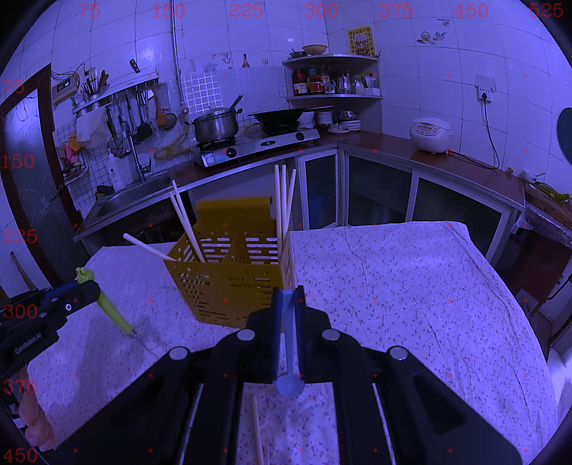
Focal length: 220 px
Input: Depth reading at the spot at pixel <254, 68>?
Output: ~126.9 cm
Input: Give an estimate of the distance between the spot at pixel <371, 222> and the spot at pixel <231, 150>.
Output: ~96.0 cm
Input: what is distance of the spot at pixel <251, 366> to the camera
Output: ~6.3 cm
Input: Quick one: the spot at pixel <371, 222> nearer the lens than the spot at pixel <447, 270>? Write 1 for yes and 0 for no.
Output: 0
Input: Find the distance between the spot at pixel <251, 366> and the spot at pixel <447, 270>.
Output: ~41.8 cm
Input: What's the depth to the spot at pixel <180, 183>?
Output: ~90.5 cm
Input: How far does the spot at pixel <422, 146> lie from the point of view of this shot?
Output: ~98.3 cm
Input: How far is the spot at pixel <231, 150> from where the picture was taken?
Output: ~99.5 cm
